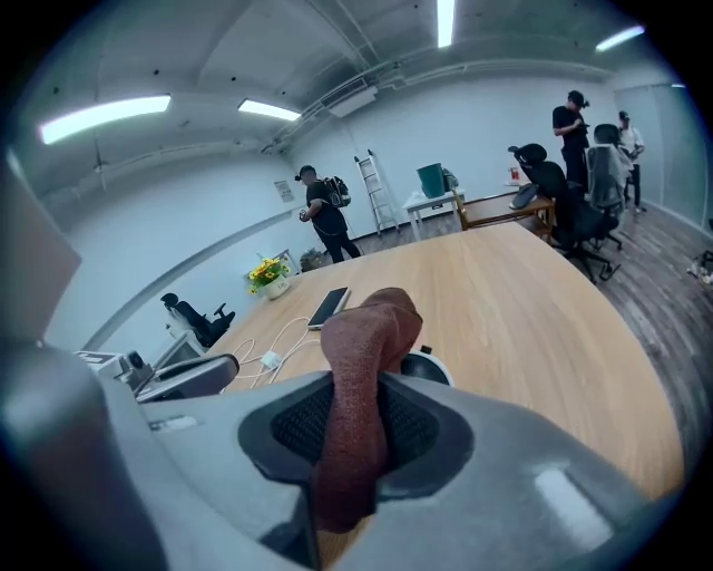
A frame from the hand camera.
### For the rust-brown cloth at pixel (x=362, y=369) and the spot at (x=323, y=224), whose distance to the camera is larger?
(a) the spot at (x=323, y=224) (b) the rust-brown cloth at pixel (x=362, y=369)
(a)

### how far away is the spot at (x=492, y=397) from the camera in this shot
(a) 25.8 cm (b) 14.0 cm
(b)

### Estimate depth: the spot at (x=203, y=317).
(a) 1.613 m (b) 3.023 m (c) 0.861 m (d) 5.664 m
(a)

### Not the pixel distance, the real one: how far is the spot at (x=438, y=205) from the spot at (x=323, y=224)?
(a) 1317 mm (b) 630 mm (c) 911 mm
(a)

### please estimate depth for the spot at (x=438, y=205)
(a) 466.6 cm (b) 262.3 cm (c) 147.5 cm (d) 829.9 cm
(c)

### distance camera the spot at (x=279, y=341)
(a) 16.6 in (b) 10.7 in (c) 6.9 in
(a)

